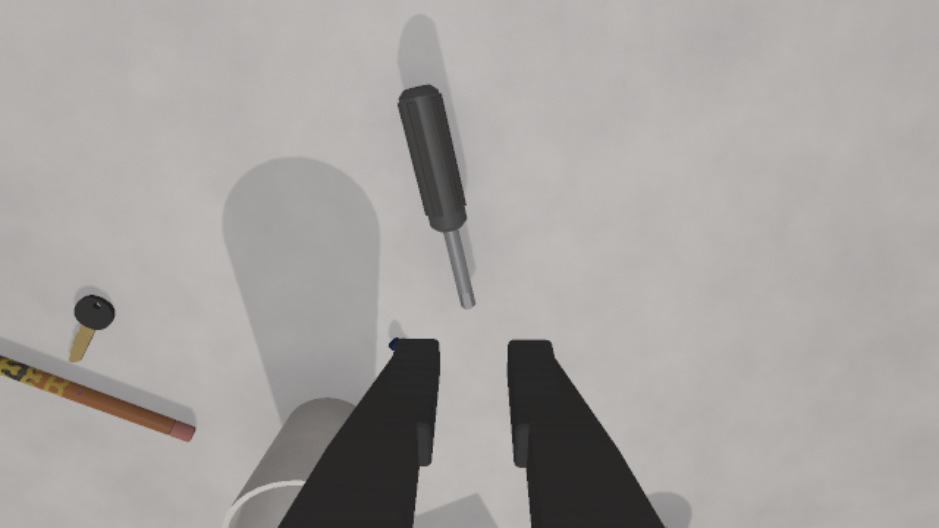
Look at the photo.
How big a vertical shift, in the gripper frame, aims the gripper at the cup? Down 0.145 m.
How far are the gripper fingertips from the surface at [760, 437]? 0.340 m.
In the left-right direction, how far is the key from the fingers? Left 0.215 m.
In the eye-in-hand camera, how far vertically is the pen from the gripper's approach line? Down 0.148 m.
Are my finger tips less than 0.1 m off from the screwdriver? No.
Lining up with the surface at [845, 57] — what's the left/right and up/down move for the gripper? Right 0.185 m, then up 0.038 m.
How far ahead of the fingertips, in the direction they point, is the cup? 0.120 m.
Along the line the hand is pointing, how far ahead of the fingertips does the pen lie? 0.172 m.
